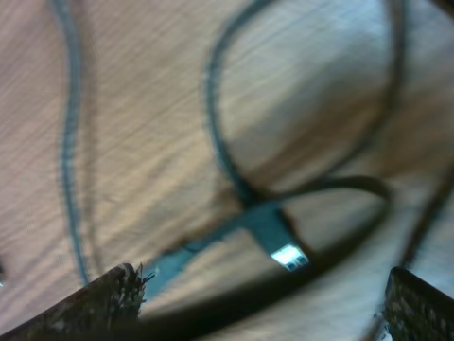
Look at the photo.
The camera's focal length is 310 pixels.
Sideways move to line up with the plug, please. Give it in inches.
0.3 inches right
Advance the TCP 0.8 inches along its approach direction: would it remain short of the plug? (yes/no)
yes
